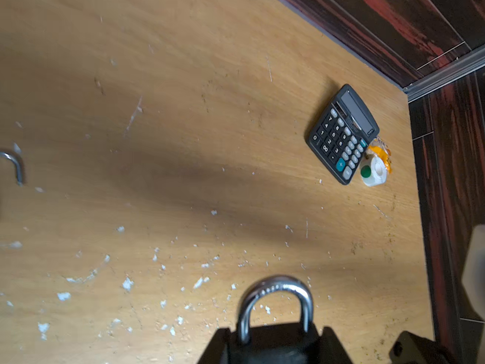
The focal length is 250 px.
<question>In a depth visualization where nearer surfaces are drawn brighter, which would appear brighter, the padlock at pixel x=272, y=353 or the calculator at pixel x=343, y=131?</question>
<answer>the padlock</answer>
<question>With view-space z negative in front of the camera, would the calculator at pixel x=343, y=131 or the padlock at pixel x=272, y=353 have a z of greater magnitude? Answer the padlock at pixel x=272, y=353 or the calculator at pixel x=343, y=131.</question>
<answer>the calculator</answer>
